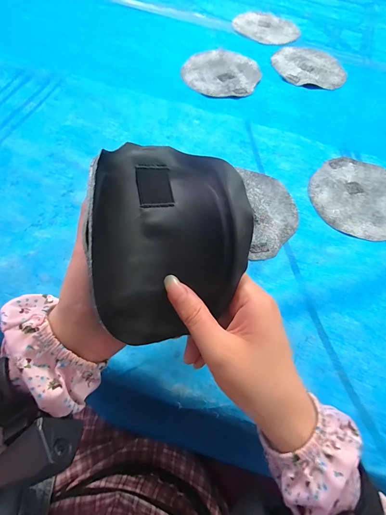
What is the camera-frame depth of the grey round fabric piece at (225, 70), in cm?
55.9
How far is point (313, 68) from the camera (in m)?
0.58
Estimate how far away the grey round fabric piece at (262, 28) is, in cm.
65.4
